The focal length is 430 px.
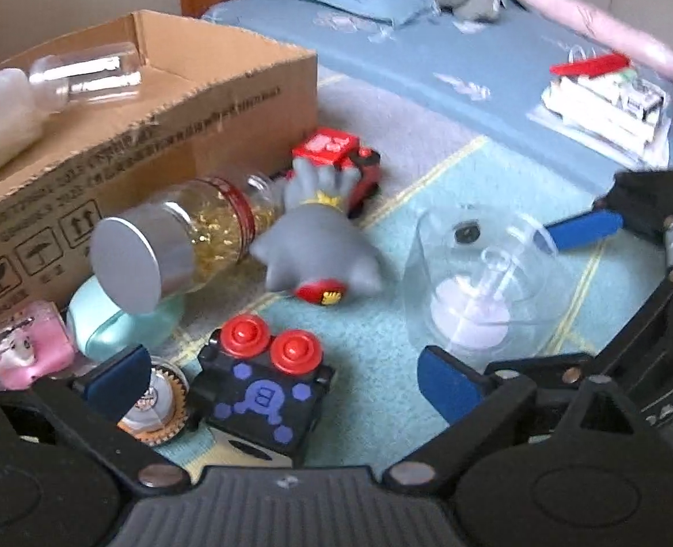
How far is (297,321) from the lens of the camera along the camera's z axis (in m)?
0.203

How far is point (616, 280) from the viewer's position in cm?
23.7

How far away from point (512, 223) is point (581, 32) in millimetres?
1432

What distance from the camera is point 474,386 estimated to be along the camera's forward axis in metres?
0.108

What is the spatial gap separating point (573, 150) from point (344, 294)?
0.567m

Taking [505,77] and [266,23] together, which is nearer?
[505,77]

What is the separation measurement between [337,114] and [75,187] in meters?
0.235

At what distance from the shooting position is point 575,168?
1.776 ft

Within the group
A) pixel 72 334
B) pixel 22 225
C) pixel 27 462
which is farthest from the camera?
pixel 72 334

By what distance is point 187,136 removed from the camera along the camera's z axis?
0.629 ft

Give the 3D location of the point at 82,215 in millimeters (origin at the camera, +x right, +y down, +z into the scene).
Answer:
(-113, -25, 166)

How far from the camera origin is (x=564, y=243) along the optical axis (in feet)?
0.765

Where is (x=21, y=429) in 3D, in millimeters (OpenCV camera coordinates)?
(-67, 36, 71)

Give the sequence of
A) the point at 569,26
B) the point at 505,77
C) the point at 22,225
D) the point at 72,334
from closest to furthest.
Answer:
the point at 22,225
the point at 72,334
the point at 505,77
the point at 569,26

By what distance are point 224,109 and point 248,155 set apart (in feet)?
0.121

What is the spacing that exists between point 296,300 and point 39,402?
0.475ft

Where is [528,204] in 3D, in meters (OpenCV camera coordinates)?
(0.137, -0.047, 0.282)

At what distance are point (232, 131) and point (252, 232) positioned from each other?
65mm

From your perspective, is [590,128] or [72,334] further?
[590,128]

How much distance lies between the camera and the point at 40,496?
0.045 m

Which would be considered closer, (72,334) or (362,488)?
(362,488)

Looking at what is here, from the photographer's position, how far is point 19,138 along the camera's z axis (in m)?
0.243

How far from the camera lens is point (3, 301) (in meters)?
0.150
